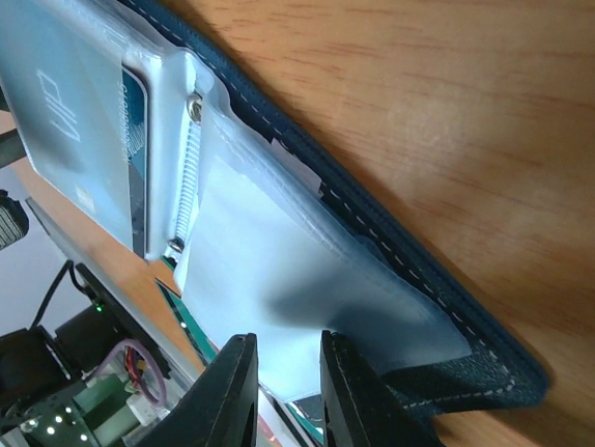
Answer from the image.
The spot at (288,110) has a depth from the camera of 7.0 centimeters.
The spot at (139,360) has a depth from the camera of 46.2 centimeters.
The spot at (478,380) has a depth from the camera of 6.9 centimeters.
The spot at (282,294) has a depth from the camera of 9.1 centimeters.
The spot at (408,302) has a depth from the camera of 6.7 centimeters.
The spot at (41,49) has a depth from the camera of 9.0 centimeters.
